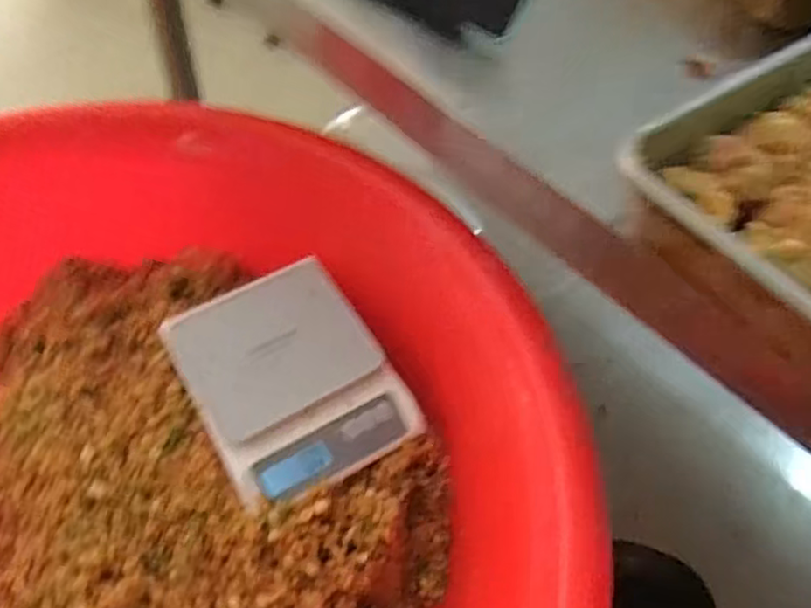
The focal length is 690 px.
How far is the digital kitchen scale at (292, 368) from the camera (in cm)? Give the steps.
Edges: (245, 284), (344, 478)
Actual span ≈ 17.7 cm
Apparent span = √((344 - 245)² + (478 - 284)²) = 218 px
Distance from the camera = focal length · actual span / apparent span = 690 · 17.7 / 218 = 56.0 cm
